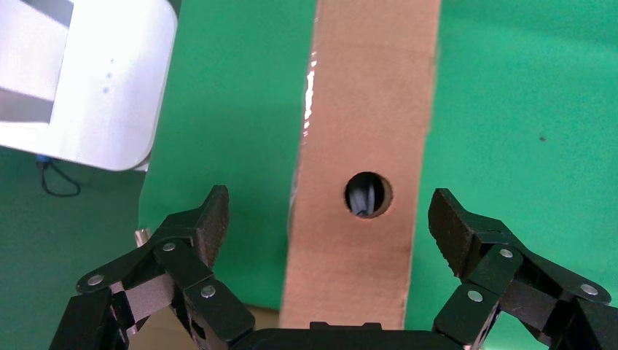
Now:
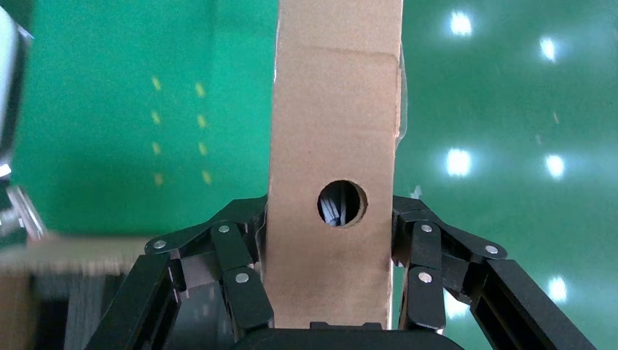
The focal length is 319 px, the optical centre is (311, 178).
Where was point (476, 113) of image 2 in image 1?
out of view
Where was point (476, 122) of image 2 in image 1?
out of view
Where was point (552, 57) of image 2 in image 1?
out of view
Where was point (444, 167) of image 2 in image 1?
out of view
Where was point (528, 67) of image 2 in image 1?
out of view
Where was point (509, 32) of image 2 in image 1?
out of view
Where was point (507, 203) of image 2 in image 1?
out of view
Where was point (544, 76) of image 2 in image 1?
out of view
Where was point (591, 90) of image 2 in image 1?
out of view
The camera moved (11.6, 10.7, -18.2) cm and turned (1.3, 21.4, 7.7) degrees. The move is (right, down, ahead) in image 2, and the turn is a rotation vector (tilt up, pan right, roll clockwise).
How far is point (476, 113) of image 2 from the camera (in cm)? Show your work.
Same point in image 1: out of view, so can't triangulate
Depth by eye ≈ 58.1 cm
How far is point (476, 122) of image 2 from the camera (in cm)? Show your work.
Same point in image 1: out of view, so can't triangulate
Depth by eye ≈ 58.0 cm
